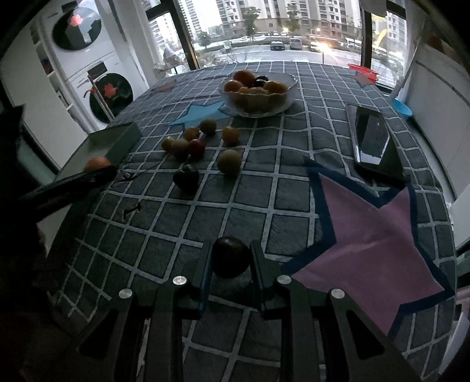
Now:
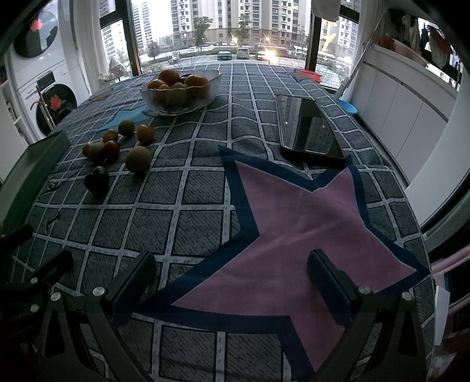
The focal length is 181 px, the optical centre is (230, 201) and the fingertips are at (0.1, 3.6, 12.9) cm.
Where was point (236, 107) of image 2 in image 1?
[312, 115]
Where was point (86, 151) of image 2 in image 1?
[169, 146]
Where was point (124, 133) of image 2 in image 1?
[205, 131]
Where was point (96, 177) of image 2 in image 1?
[187, 175]
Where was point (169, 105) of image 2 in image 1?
[251, 109]
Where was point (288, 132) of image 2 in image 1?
[359, 147]
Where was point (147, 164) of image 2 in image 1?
[238, 166]
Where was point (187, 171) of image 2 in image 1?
[277, 178]
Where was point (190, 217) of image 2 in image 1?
[281, 221]
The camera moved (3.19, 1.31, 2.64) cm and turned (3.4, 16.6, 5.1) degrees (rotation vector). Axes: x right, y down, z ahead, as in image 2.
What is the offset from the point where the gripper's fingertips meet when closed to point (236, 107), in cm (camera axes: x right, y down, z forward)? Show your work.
Same point in image 1: (312, 115)
Lens distortion: too large to triangulate
Depth ≈ 22.9 cm
Right of the camera ≈ 0.8 cm
Down from the camera ≈ -13.1 cm
From the fingertips = (right, down, depth) - fingertips = (0.8, -13.1, 22.9) - (0.1, 3.6, 12.9) = (0.7, -16.7, 10.0) cm
If I closed now, would that point be between the fingertips? no
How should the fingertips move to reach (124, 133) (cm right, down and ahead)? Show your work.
Same point in image 1: (205, 131)
Lens distortion: too large to triangulate
Depth ≈ 20.3 cm
Right of the camera ≈ -14.4 cm
Down from the camera ≈ -9.2 cm
From the fingertips = (right, down, depth) - fingertips = (-14.4, -9.2, 20.3) - (0.1, 3.6, 12.9) = (-14.5, -12.8, 7.4) cm
If I closed now, would that point be between the fingertips? no
